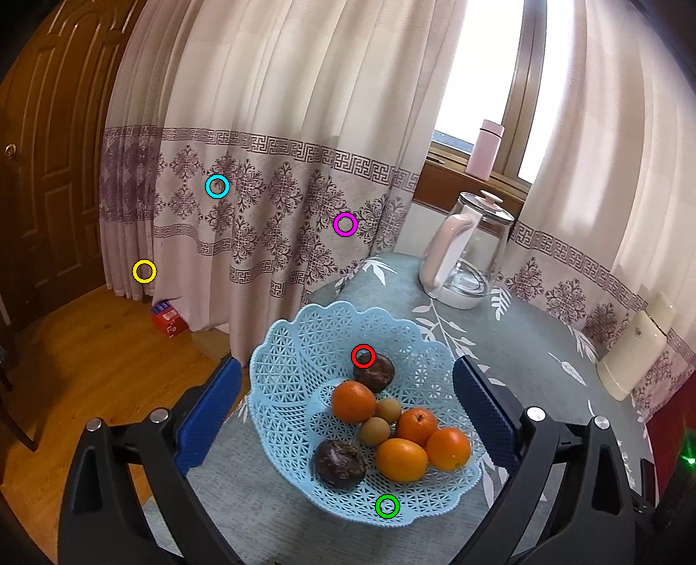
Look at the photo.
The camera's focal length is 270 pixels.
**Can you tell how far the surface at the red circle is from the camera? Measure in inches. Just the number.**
10.5

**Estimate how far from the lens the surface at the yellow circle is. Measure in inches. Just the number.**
43.0

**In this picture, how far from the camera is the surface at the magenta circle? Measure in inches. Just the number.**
26.1

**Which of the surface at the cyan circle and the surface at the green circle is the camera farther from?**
surface at the cyan circle

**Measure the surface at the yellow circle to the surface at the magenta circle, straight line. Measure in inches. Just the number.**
44.0

